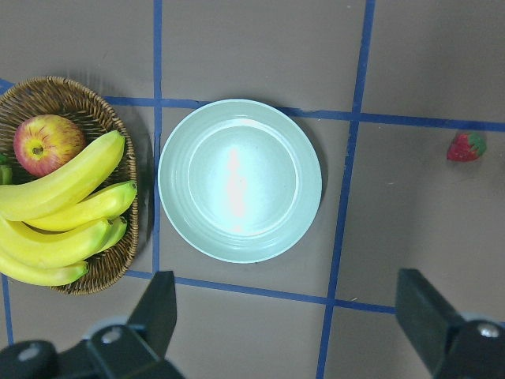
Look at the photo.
Q: Starting at the middle of the photo, does the path to the strawberry at (467, 146) head away from or towards the left border?
[A] away from [B] towards
A: A
Q: The strawberry at (467, 146) gets reached by a sideways scan starting at the image centre if the scan goes which way, right or left?
[A] left [B] right
A: B
